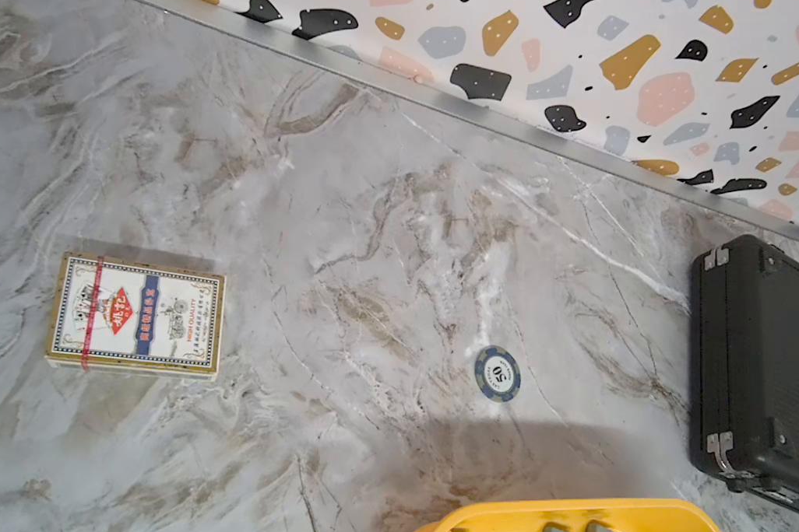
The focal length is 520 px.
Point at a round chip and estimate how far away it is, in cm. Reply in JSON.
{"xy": [500, 380], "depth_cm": 39.8}
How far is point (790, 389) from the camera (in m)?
0.430
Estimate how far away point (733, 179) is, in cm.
59.0
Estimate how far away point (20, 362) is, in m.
0.286
